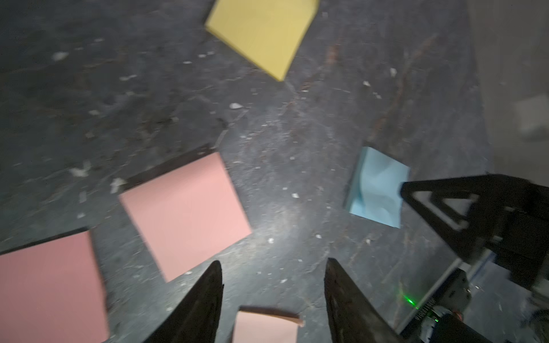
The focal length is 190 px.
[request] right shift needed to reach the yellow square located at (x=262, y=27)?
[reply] No.
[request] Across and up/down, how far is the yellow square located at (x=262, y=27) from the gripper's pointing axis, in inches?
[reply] 0.4 to the left, then 4.4 up
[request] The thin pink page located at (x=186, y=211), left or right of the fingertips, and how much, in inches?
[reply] 2.8 to the left
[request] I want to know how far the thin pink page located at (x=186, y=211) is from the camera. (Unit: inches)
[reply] 6.1
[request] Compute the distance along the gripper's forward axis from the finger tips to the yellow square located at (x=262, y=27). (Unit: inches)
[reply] 5.5
